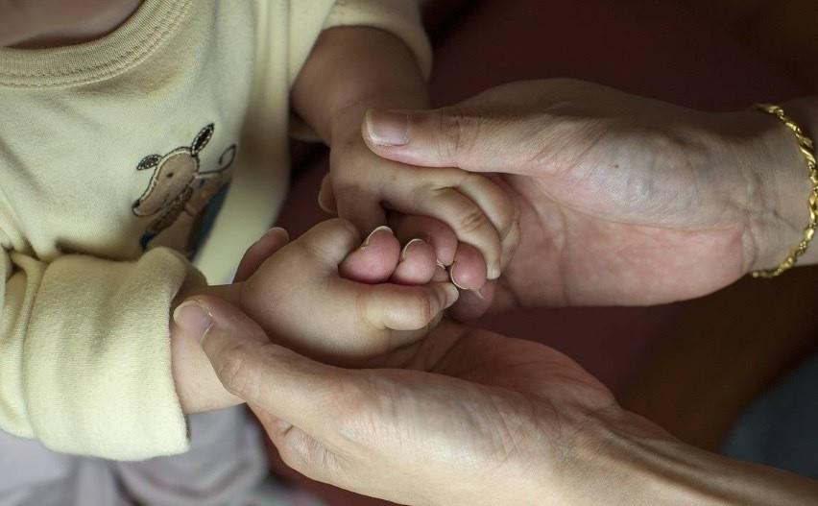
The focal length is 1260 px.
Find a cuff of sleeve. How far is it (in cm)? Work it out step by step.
Location: (106, 356)
Endpoints: (102, 456), (111, 262)
Span in pixels = √((111 - 102)² + (456 - 262)²) = 194 px
Actual span ≈ 7.0 cm
Distance = focal length · actual span / span in pixels = 1260 · 7.0 / 194 = 45.5 cm
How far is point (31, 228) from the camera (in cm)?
47.2
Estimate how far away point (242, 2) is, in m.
0.491
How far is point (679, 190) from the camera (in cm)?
49.3
